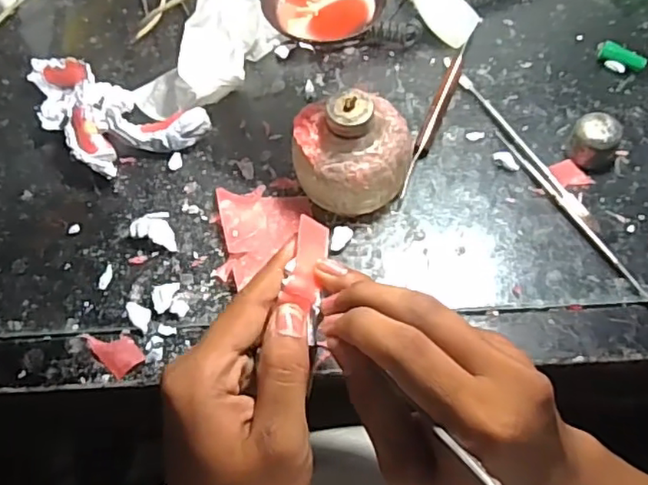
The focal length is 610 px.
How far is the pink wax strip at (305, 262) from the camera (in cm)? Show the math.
Edge pixels: (317, 221), (295, 304)
Actual span across the line of sight: about 4.3 cm
Span in pixels = sqrt((317 - 295)^2 + (304 - 221)^2) = 86 px
Depth = focal length * actual span / span in pixels = 610 * 4.3 / 86 = 30.5 cm
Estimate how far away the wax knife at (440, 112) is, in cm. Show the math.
Edge pixels: (477, 22), (399, 205)
Actual span across the line of sight: about 14.4 cm
Span in pixels = sqrt((477 - 399)^2 + (205 - 22)^2) = 199 px
Depth = focal length * actual span / span in pixels = 610 * 14.4 / 199 = 44.1 cm
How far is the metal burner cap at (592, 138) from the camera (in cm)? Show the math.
Edge pixels: (595, 111), (595, 172)
Actual span across the line of sight: about 4.1 cm
Span in pixels = 172 - 111 = 61 px
Depth = focal length * actual span / span in pixels = 610 * 4.1 / 61 = 41.0 cm
